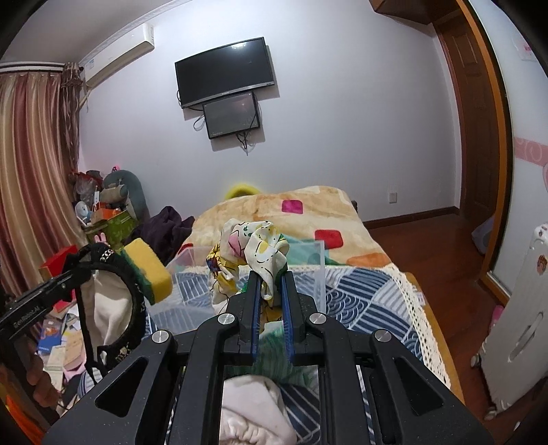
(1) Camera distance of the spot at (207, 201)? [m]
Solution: 1.71 metres.
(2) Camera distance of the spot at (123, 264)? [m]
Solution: 0.16 metres.
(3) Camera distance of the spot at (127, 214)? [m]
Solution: 1.52 metres.
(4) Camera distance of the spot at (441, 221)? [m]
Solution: 1.53 metres.
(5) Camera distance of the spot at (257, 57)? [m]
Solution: 1.18 metres.
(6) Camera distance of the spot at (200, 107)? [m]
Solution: 1.41 metres.
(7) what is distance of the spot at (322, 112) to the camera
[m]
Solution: 1.38 metres.
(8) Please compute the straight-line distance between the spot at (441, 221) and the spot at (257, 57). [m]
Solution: 2.13 metres.
